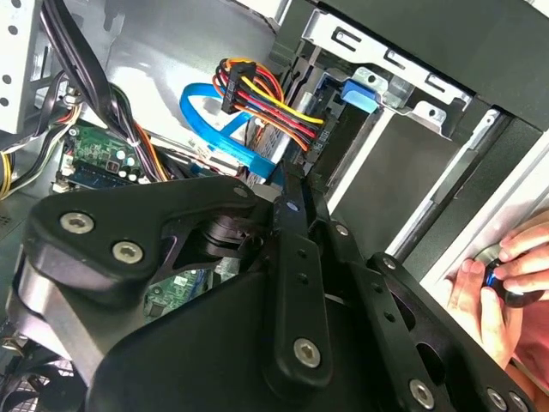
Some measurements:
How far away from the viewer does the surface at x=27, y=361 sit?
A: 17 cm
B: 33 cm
B
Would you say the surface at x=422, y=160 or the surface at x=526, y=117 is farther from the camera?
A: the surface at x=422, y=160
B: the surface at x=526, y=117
A
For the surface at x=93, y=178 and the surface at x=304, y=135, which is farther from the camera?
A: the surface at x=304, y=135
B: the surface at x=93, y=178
B
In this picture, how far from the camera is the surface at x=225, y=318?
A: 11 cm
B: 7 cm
B
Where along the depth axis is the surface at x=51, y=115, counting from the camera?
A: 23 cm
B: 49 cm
A
